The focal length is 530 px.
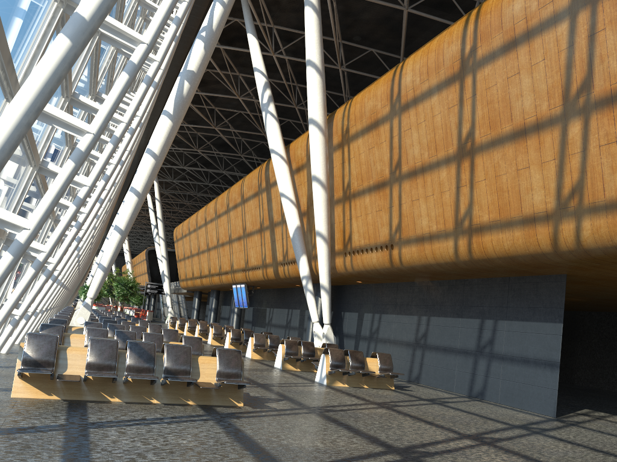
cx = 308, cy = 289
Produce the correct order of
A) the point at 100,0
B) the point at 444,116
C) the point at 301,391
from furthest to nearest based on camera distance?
the point at 444,116
the point at 301,391
the point at 100,0

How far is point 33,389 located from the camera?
727cm

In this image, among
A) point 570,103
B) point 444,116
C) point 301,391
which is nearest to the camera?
point 570,103

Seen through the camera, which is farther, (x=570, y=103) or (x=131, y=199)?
(x=131, y=199)

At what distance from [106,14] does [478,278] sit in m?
12.2

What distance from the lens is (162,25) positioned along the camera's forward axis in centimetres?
558

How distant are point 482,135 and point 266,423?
23.7 feet

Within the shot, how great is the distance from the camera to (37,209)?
5.09m

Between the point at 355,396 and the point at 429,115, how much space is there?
6519mm

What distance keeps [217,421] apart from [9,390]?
3.16 metres

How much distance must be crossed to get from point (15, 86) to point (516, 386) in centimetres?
1118

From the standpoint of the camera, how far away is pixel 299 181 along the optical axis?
1922cm

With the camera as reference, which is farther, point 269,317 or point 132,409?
point 269,317

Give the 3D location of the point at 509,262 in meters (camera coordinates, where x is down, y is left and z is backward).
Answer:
(-0.53, -4.08, -10.77)

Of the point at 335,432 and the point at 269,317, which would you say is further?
the point at 269,317

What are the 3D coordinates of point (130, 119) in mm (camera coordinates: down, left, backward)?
(-2556, 2685, -8012)

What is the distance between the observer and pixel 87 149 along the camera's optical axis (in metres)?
5.27

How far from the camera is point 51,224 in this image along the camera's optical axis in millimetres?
12479

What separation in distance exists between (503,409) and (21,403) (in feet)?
30.4

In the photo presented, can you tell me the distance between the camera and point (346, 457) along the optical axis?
19.1ft

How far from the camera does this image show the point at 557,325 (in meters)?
11.3

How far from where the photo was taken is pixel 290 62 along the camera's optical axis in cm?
3343

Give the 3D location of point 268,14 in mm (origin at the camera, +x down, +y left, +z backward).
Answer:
(-13921, 2029, -26902)
